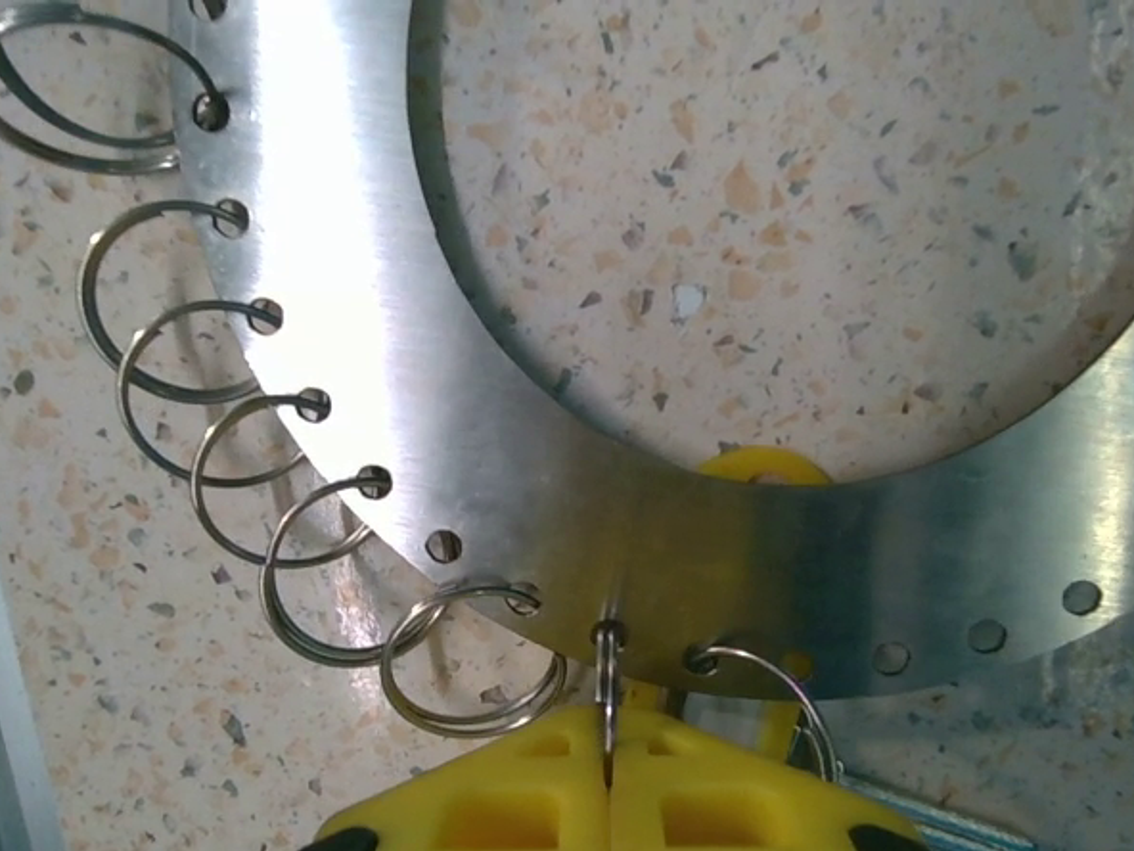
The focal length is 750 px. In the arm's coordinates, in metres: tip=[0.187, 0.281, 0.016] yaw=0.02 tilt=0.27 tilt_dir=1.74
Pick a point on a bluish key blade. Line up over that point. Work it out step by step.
Bluish key blade: at (951, 830)
Spot straight below the gripper: (611, 715)
Gap right in the picture ≈ 0.046 m
Gap up in the picture ≈ -0.016 m
Picture right, in the arm's axes = (cos(yaw), sin(yaw)) = (cos(0.02), sin(0.02)) = (1.000, 0.020)
Picture up, in the arm's axes = (-sin(yaw), cos(yaw)) = (-0.020, 1.000)
Move = gap right · picture right + gap up · picture up = 0.046 · (1.000, 0.020) + (-0.016) · (-0.020, 1.000) = (0.046, -0.015) m
Target = tip + move = (0.187, 0.281) + (0.046, -0.015) = (0.233, 0.266) m
Distance to move = √(0.046² + (-0.015)²) = 0.048 m
Lined up already (within 0.02 m)? 0.048 ≥ 0.02, so no
